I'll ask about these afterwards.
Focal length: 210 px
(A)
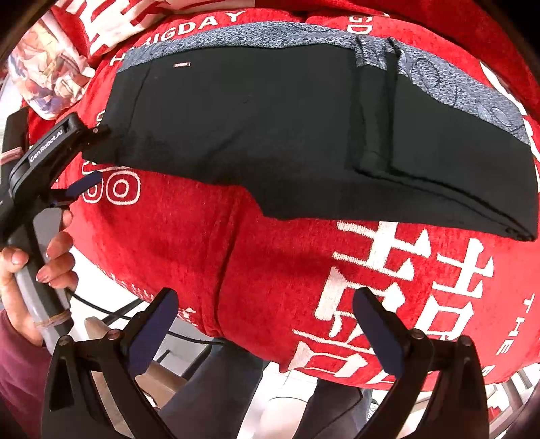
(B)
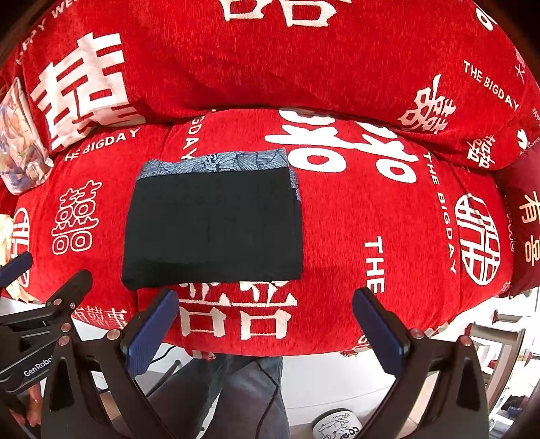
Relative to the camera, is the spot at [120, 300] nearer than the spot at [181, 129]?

Yes

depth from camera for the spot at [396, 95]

Approximately 313 millimetres

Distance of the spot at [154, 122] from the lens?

Approximately 423 millimetres

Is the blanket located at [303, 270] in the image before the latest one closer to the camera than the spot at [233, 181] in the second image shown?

Yes

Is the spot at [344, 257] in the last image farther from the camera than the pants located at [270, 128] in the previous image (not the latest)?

Yes

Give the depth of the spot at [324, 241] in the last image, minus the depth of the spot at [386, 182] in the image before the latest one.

211 millimetres

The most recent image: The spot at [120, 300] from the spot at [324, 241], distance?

Approximately 419 millimetres

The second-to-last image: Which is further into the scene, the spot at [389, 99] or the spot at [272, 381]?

The spot at [272, 381]

